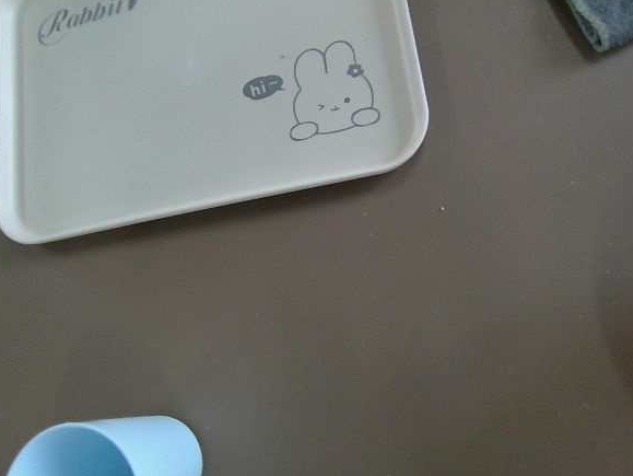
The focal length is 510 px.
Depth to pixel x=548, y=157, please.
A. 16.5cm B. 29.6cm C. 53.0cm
B.
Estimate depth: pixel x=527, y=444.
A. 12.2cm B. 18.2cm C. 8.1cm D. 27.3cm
D.
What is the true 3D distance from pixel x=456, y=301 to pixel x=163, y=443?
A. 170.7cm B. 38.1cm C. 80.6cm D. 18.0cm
D.
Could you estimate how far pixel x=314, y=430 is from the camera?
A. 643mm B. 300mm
B.
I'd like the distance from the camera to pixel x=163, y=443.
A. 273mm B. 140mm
A.
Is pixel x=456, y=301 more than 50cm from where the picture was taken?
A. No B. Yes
A.
